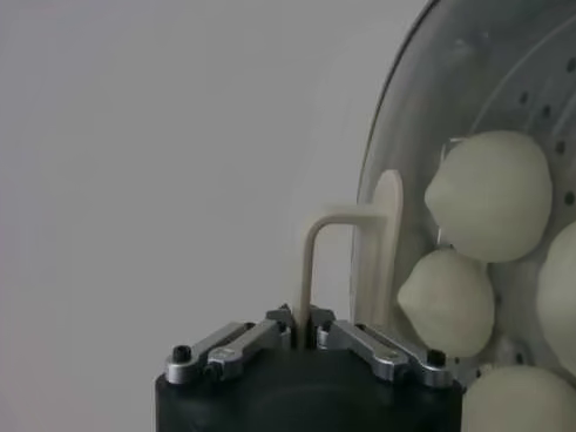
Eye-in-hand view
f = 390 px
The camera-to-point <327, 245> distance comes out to 50.9 cm.
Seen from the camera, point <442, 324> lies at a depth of 23.8 cm.
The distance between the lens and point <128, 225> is 47.9 cm.
